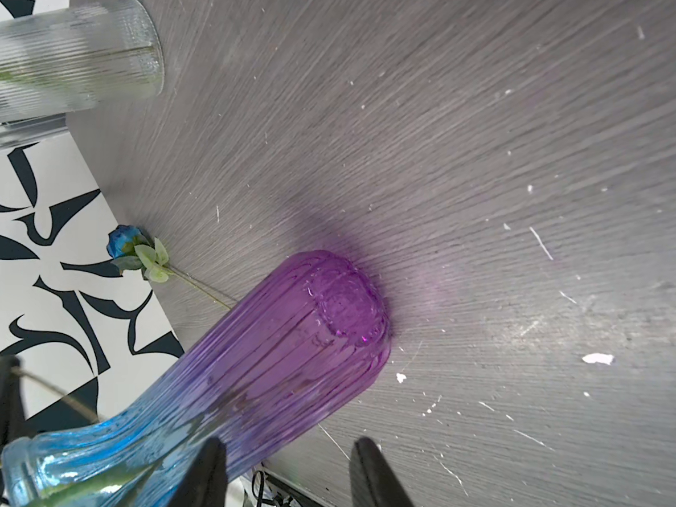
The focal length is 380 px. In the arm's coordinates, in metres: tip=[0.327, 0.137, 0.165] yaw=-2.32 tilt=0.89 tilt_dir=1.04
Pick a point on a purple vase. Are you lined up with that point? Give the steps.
Purple vase: pixel (294, 353)
Where the gripper would land, going straight down: (543, 222)
Offset right in the image ≈ -0.080 m
Offset up in the image ≈ -0.102 m
Image right, in the arm's axes = (cos(yaw), sin(yaw)) = (cos(-2.32), sin(-2.32)) = (-0.681, -0.732)
Image up, in the arm's axes = (-sin(yaw), cos(yaw)) = (0.732, -0.681)
Move = offset right × image right + offset up × image up = -0.080 × (-0.681, -0.732) + (-0.102) × (0.732, -0.681) = (-0.020, 0.128) m
Goal = tip + move = (0.327, 0.137) + (-0.020, 0.128) = (0.307, 0.265) m
Length of the move = √((-0.020)² + 0.128²) = 0.130 m
Lined up (within 0.02 m)? 0.130 ≥ 0.02, so no
